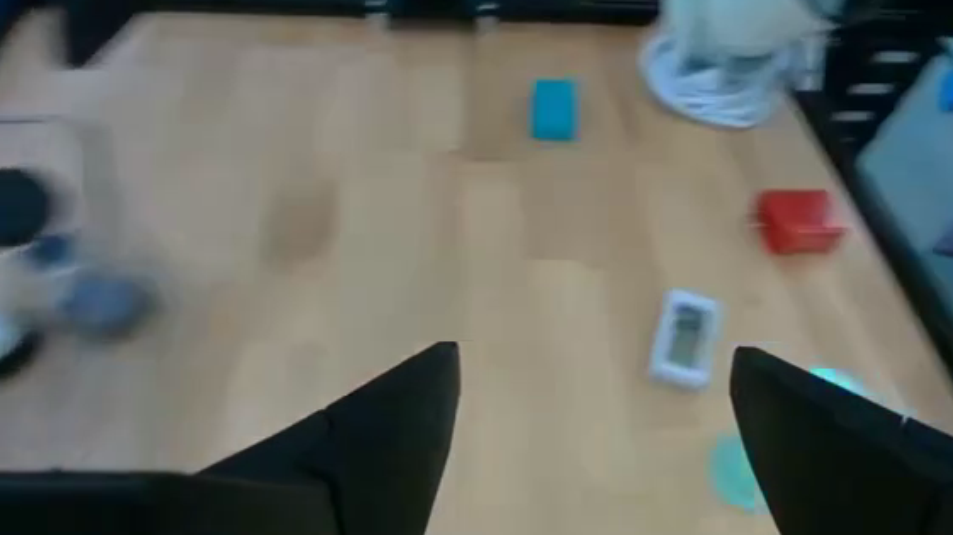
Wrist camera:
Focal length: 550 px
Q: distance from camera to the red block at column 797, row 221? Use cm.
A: 41.4 cm
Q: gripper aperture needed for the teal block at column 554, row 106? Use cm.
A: 4.3 cm
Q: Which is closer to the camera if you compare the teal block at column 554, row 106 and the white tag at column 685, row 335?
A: The white tag
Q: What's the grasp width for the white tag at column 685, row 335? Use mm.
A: 40 mm
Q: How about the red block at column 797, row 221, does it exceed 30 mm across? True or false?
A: True
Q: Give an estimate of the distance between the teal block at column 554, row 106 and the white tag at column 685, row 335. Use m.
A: 0.232 m
